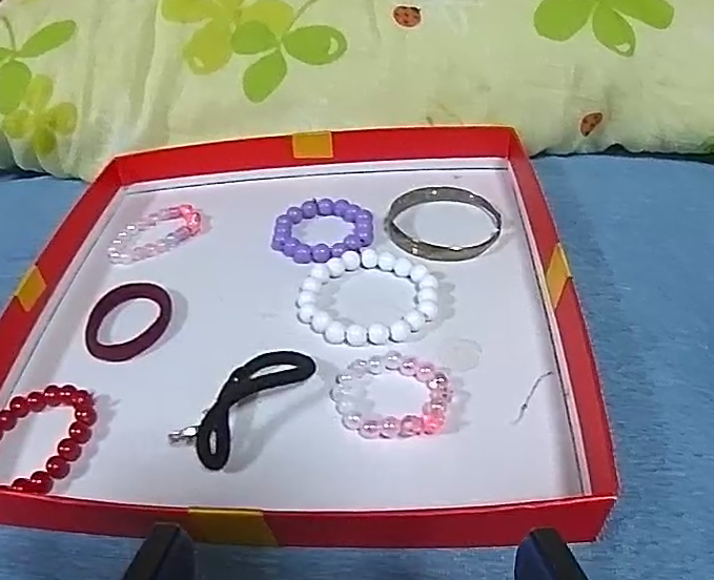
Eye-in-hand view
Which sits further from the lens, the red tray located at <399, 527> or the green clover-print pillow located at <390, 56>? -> the green clover-print pillow
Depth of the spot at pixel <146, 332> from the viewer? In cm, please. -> about 29.3 centimeters
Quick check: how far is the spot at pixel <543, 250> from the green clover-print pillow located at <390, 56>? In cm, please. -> about 18.7 centimeters
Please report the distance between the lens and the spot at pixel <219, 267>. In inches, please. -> about 13.4 inches
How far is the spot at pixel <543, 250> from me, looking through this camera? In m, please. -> about 0.312 meters
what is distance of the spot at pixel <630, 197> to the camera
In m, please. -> about 0.384 meters
